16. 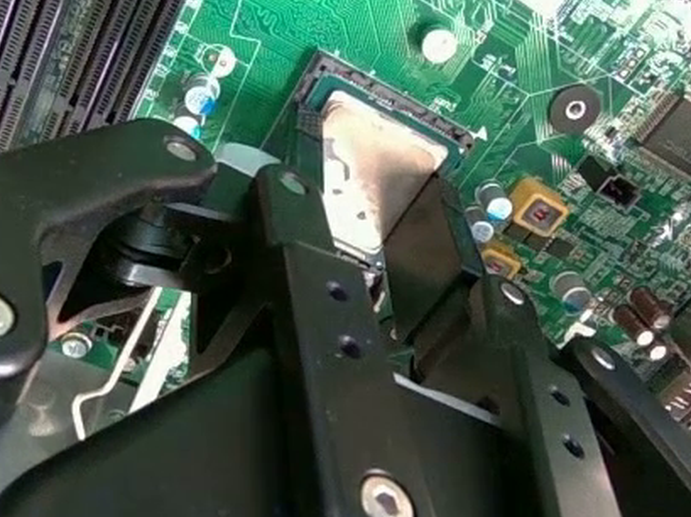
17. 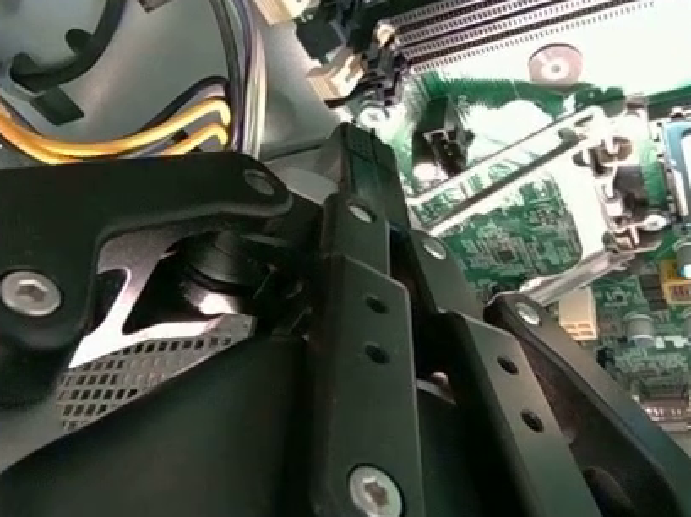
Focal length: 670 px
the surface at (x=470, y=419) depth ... 4 inches
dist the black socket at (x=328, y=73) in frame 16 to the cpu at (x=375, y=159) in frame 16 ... 1 inch
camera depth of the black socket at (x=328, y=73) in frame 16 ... 5 inches
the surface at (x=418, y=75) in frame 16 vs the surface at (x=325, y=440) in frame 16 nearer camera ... the surface at (x=325, y=440) in frame 16
